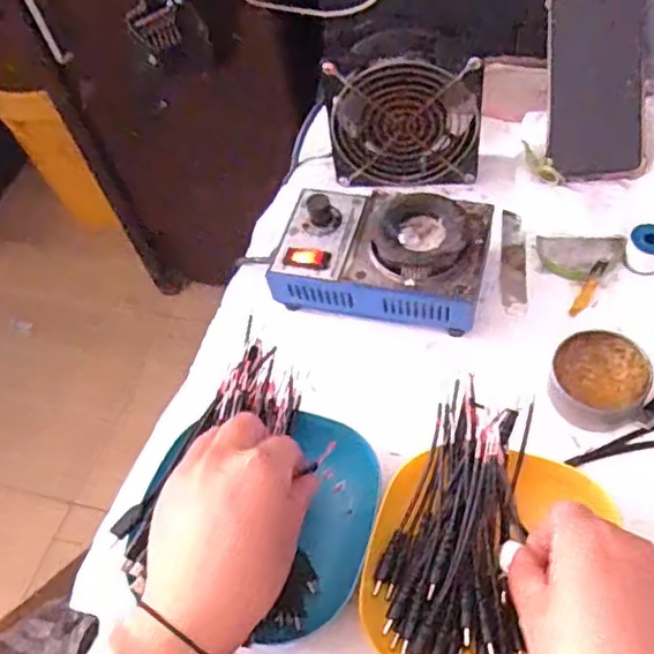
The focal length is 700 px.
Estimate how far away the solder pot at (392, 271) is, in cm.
51.3
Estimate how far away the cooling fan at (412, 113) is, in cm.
55.1
